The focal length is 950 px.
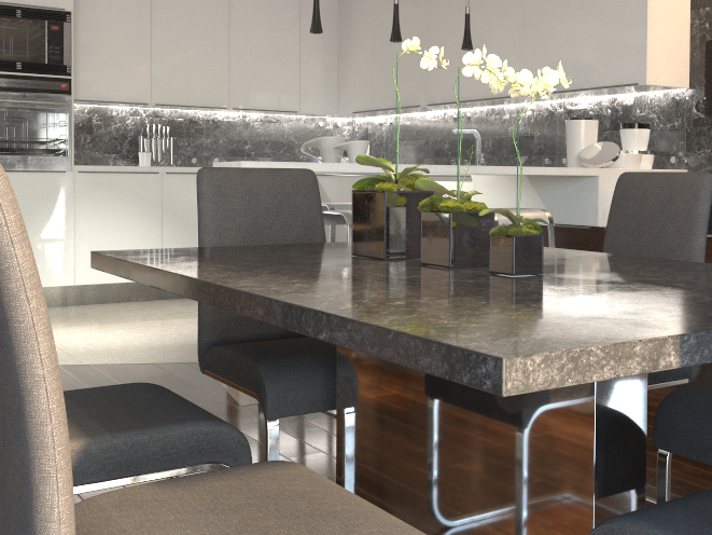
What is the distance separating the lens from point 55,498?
1018 millimetres

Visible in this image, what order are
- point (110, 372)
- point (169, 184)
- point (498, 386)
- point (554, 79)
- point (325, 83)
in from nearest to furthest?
point (498, 386) < point (554, 79) < point (110, 372) < point (169, 184) < point (325, 83)

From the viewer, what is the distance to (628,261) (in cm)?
203

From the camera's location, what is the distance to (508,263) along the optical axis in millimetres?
1738

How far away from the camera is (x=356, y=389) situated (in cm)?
221

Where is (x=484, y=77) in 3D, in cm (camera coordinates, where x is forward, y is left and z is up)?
(198, -27, 40)

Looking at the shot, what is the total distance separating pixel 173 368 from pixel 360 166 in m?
1.43

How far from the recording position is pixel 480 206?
192cm

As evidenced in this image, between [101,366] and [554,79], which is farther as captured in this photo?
[101,366]

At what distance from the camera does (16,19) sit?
677 centimetres

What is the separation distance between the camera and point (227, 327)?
9.09 feet

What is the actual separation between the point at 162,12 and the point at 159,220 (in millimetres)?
1605

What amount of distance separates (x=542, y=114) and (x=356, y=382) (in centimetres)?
450

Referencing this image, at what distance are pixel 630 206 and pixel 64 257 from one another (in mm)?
5179

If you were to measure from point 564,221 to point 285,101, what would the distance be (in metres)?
3.51

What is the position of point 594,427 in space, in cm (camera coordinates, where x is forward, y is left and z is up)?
(151, -38, -26)

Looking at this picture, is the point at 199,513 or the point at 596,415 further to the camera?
the point at 596,415

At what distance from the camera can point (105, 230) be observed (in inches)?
282

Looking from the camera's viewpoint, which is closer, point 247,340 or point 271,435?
point 271,435

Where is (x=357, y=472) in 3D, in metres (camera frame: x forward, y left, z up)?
(2.22, -0.01, -0.47)

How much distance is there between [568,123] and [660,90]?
24.1 inches

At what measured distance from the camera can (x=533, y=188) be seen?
17.7 ft

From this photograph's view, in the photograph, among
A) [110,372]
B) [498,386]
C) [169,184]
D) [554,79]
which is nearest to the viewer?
[498,386]
